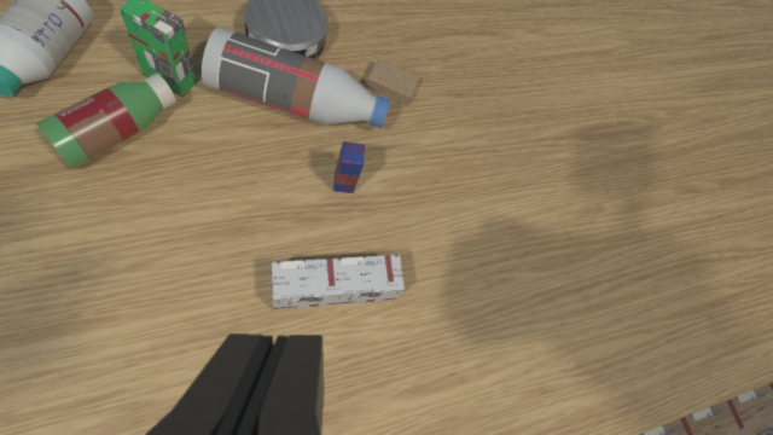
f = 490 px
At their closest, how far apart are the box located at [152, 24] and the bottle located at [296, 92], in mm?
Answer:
14
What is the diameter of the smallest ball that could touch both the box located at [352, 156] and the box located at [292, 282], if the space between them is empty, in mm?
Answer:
76
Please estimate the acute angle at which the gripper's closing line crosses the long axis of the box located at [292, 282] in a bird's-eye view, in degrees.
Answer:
8
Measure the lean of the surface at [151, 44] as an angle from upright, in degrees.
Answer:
0
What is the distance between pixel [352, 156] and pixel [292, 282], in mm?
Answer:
119
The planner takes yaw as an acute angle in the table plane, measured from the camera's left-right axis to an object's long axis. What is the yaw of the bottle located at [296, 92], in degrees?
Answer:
13
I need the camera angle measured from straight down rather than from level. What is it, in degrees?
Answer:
26
